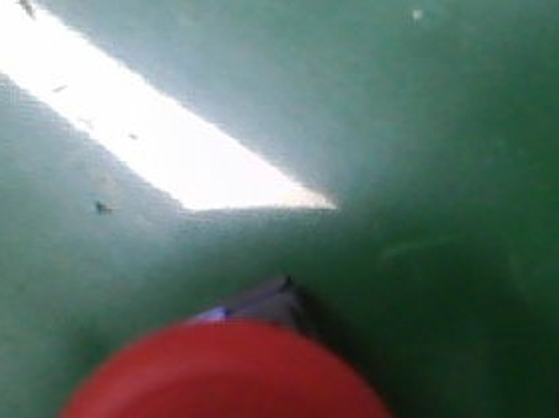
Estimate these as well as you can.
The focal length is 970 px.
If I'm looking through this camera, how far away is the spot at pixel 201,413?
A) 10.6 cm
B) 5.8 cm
A
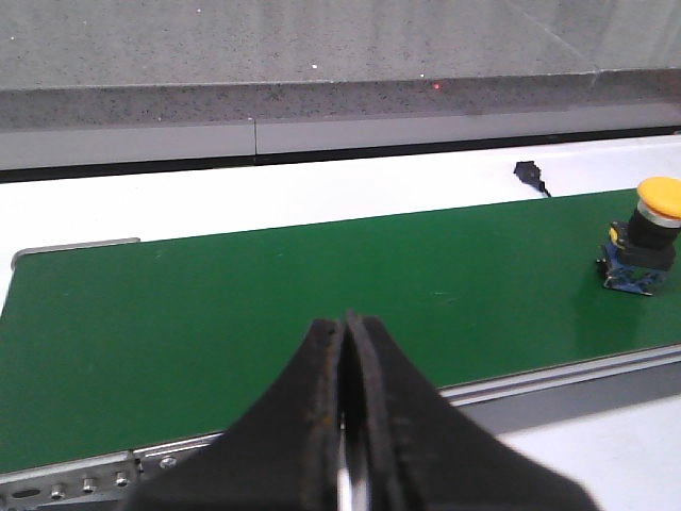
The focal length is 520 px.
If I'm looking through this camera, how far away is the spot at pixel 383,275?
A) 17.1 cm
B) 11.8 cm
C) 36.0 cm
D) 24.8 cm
C
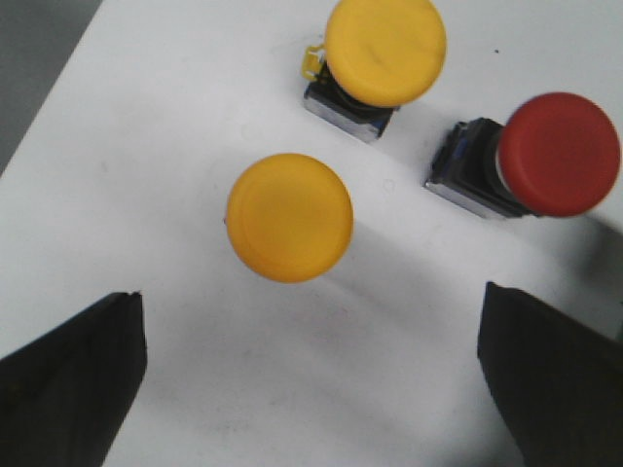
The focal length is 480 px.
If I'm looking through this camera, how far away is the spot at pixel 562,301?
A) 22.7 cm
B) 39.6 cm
A
